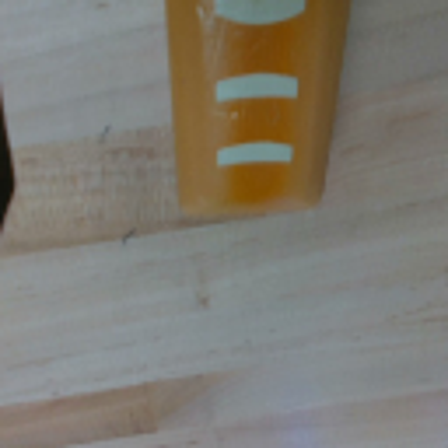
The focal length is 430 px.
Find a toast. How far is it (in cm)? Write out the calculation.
Location: (260, 106)
Edge pixels: (173, 108), (334, 108)
Size in the image = 334 - 173 = 161 px
Physical size ≈ 4.6 cm
Distance from the camera = focal length · physical size / size in the image = 430 · 4.6 / 161 = 12.3 cm
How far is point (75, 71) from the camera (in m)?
0.132
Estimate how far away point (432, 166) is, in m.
0.157
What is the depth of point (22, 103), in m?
0.136
